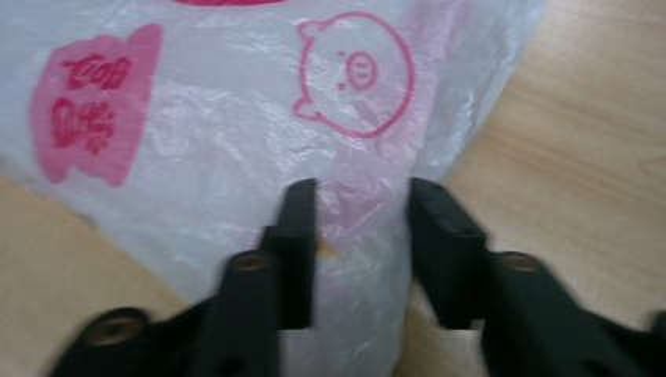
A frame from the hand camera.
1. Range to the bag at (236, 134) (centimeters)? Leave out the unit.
10.3
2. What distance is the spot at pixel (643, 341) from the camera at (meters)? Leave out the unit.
0.058
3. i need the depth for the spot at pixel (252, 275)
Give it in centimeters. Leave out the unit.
6.4
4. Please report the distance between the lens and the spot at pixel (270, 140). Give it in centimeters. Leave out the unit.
10.1
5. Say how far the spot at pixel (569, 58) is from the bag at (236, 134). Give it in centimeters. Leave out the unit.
12.7
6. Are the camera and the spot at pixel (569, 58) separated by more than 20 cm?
No
